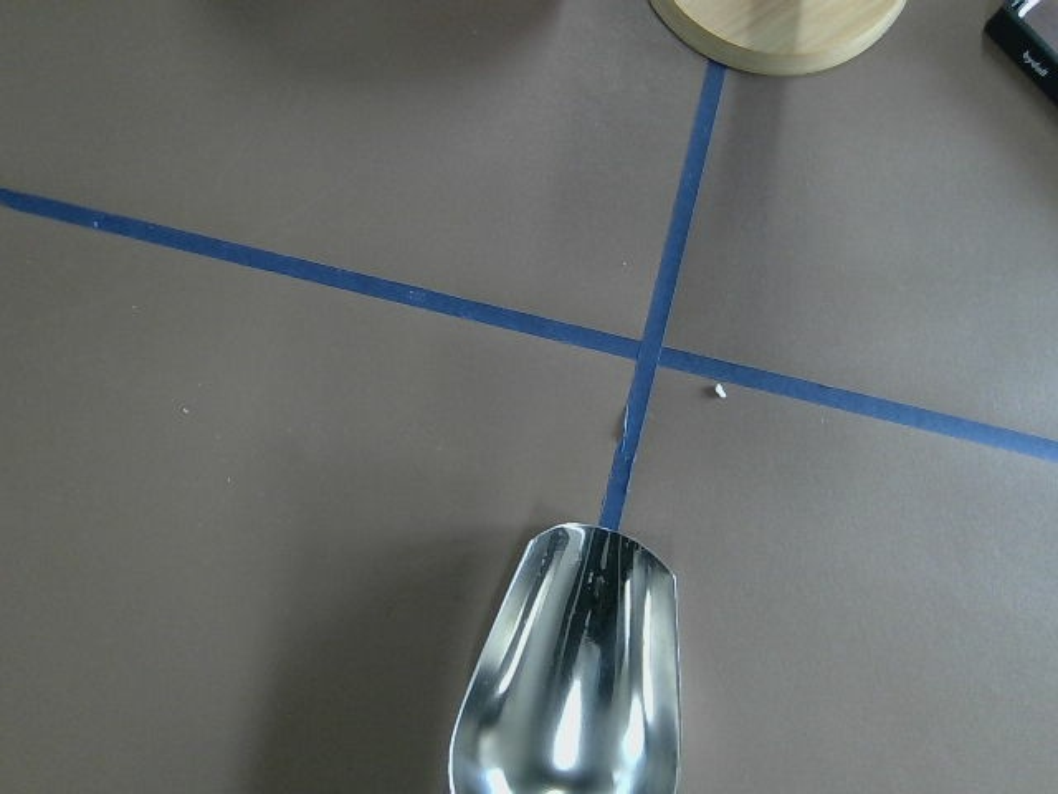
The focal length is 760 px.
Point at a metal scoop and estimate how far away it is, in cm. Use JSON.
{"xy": [571, 679], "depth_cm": 33.6}
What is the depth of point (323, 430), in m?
0.374
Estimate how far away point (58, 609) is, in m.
0.363
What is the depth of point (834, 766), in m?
0.357
